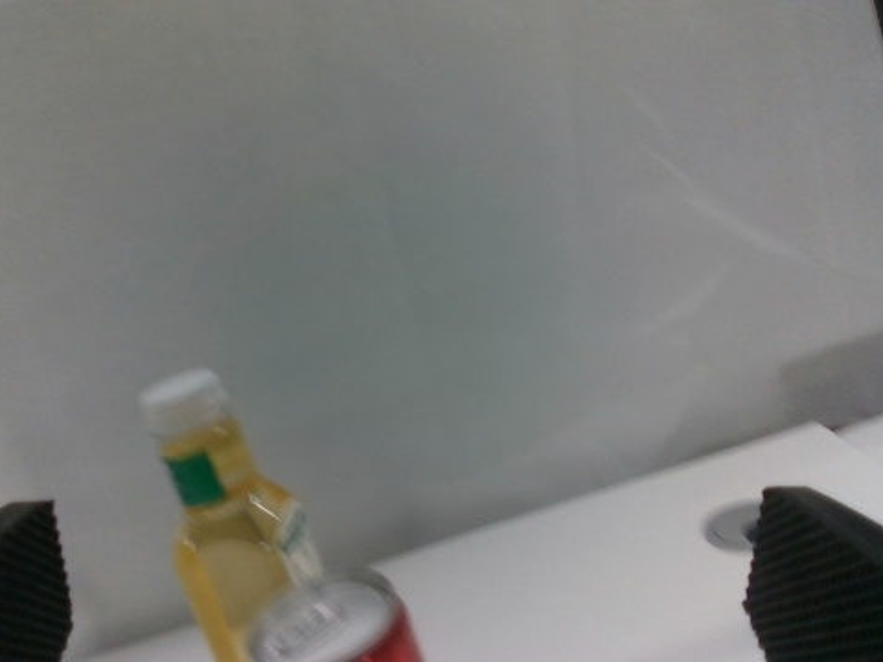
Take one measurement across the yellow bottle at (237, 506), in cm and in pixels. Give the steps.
True span ~ 5.6 cm
Edges: (179, 530), (283, 489)
Apparent span = sqrt((283 - 179)**2 + (530 - 489)**2) = 112 px
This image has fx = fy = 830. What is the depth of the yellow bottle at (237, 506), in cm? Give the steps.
Distance = focal length * true span / apparent span = 830 * 5.6 / 112 = 41.5 cm
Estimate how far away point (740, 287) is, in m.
0.643
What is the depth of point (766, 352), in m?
0.657
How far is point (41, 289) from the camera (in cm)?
57.5
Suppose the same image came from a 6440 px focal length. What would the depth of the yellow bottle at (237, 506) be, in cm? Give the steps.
Distance = focal length * true span / apparent span = 6440 * 5.6 / 112 = 322.0 cm
